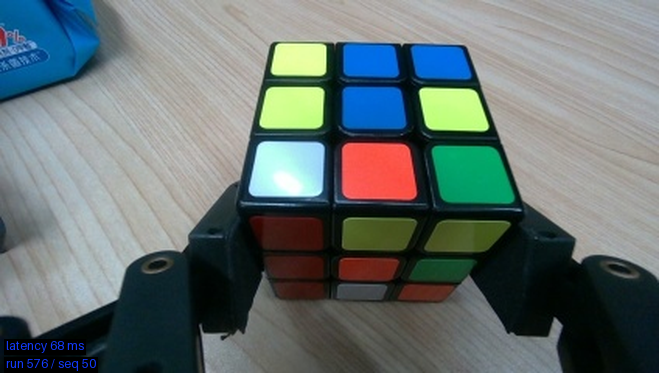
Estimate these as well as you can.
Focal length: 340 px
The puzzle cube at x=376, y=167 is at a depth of 6.7 centimetres.
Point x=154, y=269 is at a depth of 6.4 centimetres.
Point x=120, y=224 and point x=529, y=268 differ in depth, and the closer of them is point x=529, y=268.
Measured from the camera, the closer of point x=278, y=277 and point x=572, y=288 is point x=572, y=288.
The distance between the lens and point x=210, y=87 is 17.0 centimetres.
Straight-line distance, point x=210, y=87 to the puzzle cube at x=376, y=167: 13.2 centimetres.
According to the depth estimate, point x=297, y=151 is 6.9 centimetres from the camera.
